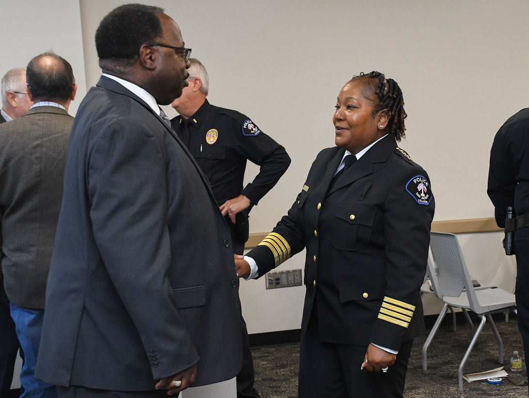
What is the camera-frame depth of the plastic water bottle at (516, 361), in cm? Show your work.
Edges: (516, 350), (516, 371)
Actual size across the line of sight ≈ 13.7 cm
Size in pixels = 371 − 350 = 21 px
Focal length ≈ 560 px
Distance from the camera = focal length × actual size ÷ size in pixels = 560 × 13.7 ÷ 21 = 365.3 cm
